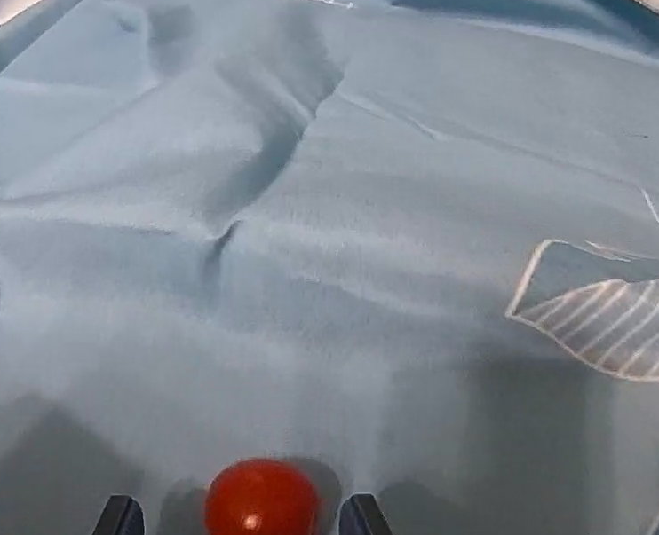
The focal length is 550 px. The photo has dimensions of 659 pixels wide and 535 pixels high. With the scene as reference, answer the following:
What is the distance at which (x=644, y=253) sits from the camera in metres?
0.189

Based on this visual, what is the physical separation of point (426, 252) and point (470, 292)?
1.6cm

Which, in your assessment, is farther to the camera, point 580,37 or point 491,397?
point 580,37

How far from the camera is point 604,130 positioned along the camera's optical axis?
9.78 inches

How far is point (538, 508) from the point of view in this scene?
129 mm

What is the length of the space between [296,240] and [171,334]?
0.163ft

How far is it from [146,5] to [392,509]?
325 mm

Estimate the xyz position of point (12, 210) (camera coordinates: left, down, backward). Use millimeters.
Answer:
(111, -25, -172)

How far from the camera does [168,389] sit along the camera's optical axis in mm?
154

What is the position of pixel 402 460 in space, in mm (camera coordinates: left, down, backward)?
(-21, 51, -139)

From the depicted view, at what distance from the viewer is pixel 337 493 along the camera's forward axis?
134 millimetres

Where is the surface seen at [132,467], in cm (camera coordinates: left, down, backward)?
(5.5, 5.5, -13.9)

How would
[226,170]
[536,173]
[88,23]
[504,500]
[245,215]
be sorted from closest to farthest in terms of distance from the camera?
[504,500] < [245,215] < [226,170] < [536,173] < [88,23]

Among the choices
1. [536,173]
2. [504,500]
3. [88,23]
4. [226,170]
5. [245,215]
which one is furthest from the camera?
[88,23]

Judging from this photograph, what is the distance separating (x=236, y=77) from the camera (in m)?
0.224

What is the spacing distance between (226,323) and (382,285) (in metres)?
0.049

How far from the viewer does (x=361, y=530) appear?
9.8 centimetres

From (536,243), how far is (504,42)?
0.737 feet

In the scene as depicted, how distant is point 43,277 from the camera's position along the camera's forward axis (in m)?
0.173

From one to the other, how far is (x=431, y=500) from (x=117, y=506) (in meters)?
0.080

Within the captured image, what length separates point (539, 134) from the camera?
0.789 feet

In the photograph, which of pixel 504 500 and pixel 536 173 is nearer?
pixel 504 500

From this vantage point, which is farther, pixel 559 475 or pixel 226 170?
pixel 226 170
